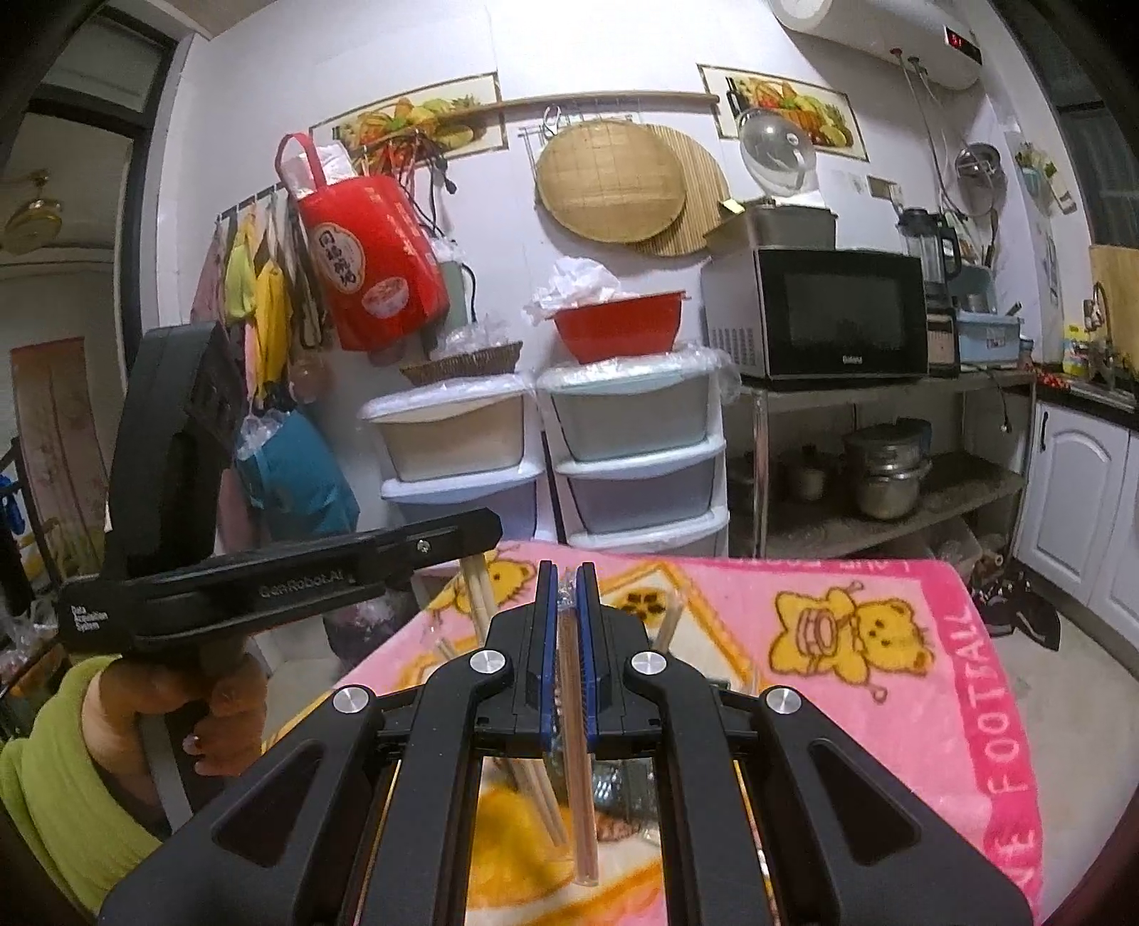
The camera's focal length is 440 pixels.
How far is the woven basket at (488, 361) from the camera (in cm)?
88.8
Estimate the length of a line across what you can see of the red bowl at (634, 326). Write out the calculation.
Real span ~ 23.8 cm
Opposite edges: (561, 336), (680, 320)
Span in pixels = sqrt((680 - 561)**2 + (336 - 320)**2) = 120 px
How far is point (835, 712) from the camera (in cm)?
32.0
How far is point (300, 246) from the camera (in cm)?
94.1
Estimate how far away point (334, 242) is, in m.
0.716
